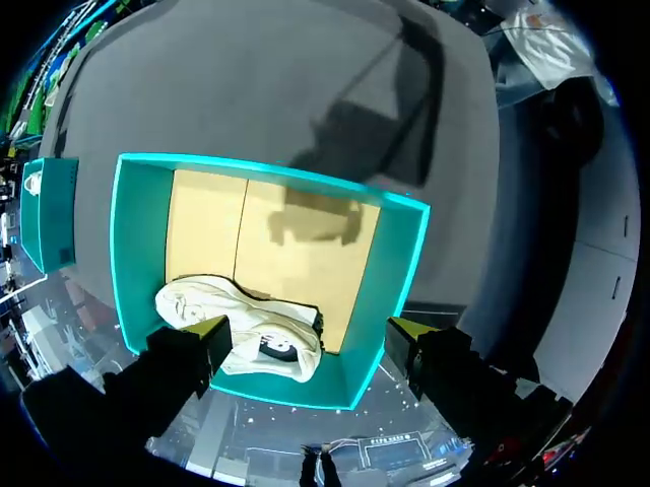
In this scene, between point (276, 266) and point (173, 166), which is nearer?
point (173, 166)

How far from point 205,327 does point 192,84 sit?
16.95 inches

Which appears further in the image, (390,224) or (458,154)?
(458,154)

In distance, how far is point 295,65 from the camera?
28.0 cm

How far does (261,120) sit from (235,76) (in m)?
0.117

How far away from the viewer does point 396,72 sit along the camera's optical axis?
29.1cm

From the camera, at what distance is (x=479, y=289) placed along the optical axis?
15.08 inches

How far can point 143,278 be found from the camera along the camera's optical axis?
0.855 feet

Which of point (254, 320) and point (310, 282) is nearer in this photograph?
point (254, 320)

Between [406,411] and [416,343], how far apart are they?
0.610 meters

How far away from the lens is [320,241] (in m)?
0.335

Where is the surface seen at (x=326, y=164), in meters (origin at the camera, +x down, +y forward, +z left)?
(-0.122, 0.320, -0.011)

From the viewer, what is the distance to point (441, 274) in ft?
1.207

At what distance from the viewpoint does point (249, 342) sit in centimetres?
26.2

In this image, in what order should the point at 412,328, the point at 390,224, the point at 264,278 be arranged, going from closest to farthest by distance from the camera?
the point at 412,328 → the point at 390,224 → the point at 264,278

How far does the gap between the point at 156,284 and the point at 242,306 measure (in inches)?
7.19

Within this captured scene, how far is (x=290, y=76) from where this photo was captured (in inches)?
11.22

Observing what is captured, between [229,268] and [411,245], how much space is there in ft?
0.908

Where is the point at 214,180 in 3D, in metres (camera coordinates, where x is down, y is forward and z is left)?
(-0.101, 0.304, 0.166)

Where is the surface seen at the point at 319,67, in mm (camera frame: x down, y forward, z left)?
(-308, 284, -1)

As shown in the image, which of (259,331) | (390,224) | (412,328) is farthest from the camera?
(390,224)

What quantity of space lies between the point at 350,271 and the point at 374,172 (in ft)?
0.542

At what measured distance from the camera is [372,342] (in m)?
0.255
